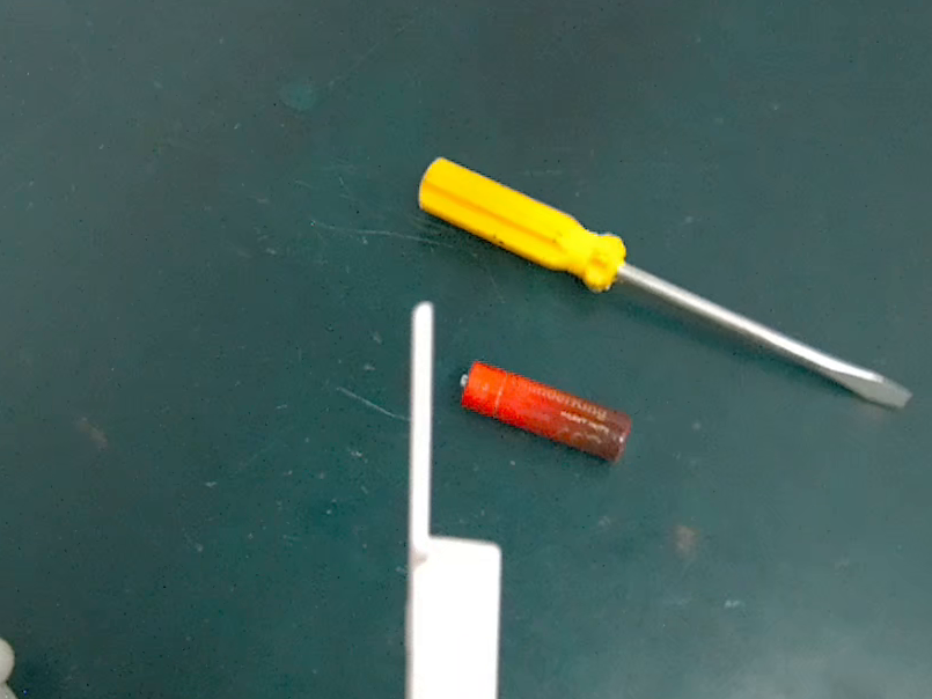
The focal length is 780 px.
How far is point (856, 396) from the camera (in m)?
0.233
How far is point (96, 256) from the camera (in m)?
0.255
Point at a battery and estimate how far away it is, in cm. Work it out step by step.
Position in the image: (504, 396)
Endpoints: (463, 382), (625, 440)
Size in the image = sqrt((625 - 463)^2 + (440 - 382)^2) = 172 px
Real size: about 4.8 cm
Distance from the camera = focal length * real size / size in the image = 780 * 4.8 / 172 = 21.8 cm
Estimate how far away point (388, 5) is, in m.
0.303
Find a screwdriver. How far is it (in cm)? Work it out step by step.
Position in the image: (464, 198)
Endpoints: (423, 178), (905, 403)
Size in the image = sqrt((905 - 423)^2 + (403 - 178)^2) = 532 px
Real size: about 16.0 cm
Distance from the camera = focal length * real size / size in the image = 780 * 16.0 / 532 = 23.5 cm
